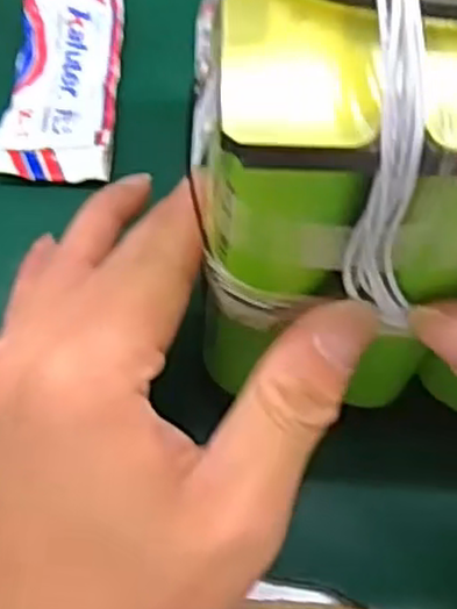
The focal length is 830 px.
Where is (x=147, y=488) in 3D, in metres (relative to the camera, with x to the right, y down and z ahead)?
(-0.019, 0.041, 0.198)

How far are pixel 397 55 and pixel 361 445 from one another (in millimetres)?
257

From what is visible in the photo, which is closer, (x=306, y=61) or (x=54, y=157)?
(x=306, y=61)

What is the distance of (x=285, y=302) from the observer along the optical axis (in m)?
0.223

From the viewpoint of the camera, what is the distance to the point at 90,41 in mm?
349

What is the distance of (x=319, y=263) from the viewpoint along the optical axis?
207 millimetres

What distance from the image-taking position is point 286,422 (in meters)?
0.213

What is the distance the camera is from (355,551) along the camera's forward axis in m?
0.390

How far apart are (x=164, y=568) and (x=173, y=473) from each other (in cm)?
2.1

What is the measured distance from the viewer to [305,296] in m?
0.223

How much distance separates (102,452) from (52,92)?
7.64 inches

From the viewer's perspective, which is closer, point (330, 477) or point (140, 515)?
point (140, 515)

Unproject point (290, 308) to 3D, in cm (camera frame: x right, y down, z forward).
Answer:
(1.5, 0.0, 22.6)

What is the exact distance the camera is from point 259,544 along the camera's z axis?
21.3 cm

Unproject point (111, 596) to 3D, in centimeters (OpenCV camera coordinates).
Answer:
(-2.7, 6.5, 19.7)

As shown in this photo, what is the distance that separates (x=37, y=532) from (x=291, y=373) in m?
0.072

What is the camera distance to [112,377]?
20.1 cm

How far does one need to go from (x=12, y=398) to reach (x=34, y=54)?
0.196 m

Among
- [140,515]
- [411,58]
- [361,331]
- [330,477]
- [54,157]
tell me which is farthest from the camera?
[330,477]

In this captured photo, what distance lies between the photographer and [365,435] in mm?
391

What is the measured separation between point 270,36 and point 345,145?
31 mm

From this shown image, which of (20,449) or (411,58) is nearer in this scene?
(411,58)

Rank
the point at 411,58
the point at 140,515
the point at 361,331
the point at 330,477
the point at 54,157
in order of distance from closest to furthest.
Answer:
the point at 411,58, the point at 140,515, the point at 361,331, the point at 54,157, the point at 330,477
